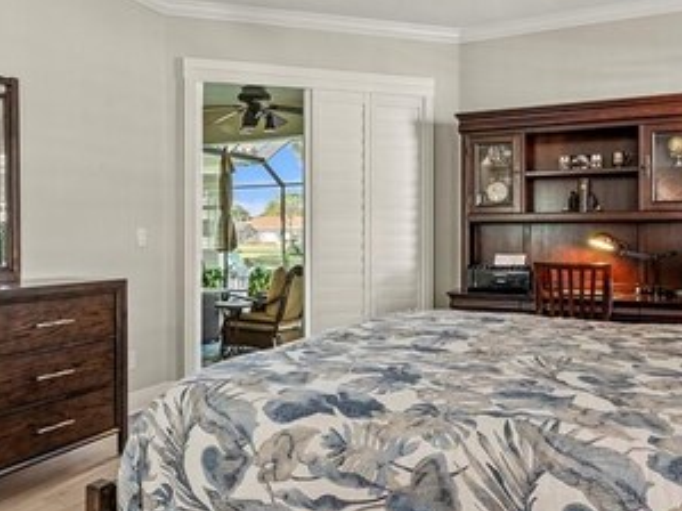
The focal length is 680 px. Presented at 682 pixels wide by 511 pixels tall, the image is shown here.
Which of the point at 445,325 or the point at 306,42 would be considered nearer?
the point at 445,325

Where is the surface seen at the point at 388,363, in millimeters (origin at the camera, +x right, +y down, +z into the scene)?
(128, 292, 1877)

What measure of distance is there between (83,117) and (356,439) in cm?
303

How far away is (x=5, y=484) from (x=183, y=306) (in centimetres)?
169

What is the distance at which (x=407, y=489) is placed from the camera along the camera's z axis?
136 centimetres

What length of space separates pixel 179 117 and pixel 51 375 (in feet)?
6.86

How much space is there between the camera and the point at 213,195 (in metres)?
7.65

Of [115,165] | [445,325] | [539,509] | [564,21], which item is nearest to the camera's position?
[539,509]

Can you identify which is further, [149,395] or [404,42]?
[404,42]

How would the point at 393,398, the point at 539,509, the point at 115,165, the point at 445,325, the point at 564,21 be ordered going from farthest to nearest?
the point at 564,21, the point at 115,165, the point at 445,325, the point at 393,398, the point at 539,509

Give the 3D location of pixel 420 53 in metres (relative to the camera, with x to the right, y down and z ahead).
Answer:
(0.59, -1.52, 5.09)

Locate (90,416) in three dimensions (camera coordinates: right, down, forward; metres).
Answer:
(-1.19, 0.75, 3.22)

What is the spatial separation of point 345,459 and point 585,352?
3.36ft

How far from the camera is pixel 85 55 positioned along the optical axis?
3.81 metres

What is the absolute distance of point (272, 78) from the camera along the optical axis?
185 inches

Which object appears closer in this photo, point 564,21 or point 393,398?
point 393,398

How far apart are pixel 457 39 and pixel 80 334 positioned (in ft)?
11.5

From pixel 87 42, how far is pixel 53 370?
1923 mm

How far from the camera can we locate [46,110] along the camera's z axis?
3555 millimetres

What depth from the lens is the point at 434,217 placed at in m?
5.16

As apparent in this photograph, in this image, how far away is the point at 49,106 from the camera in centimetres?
357

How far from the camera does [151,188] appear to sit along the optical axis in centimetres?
433

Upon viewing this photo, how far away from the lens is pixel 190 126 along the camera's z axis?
4.49m
